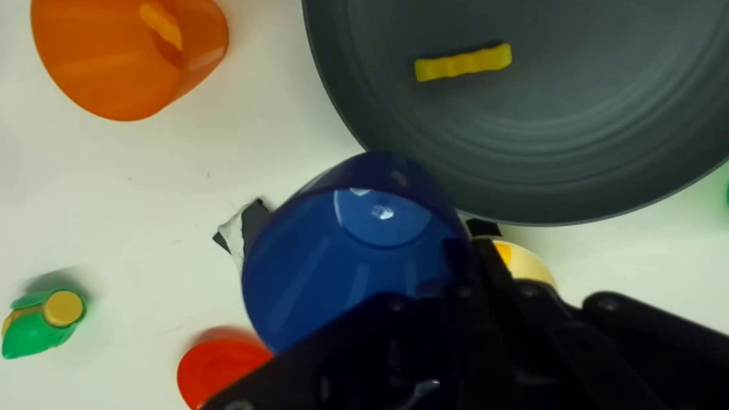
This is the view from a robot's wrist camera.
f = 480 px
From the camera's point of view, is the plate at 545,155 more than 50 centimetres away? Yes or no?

no

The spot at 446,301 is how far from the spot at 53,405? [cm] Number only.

48.2

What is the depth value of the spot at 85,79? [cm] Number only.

25.7

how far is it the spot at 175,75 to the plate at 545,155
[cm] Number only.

23.2

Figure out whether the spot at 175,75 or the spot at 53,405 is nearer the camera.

spot at 175,75

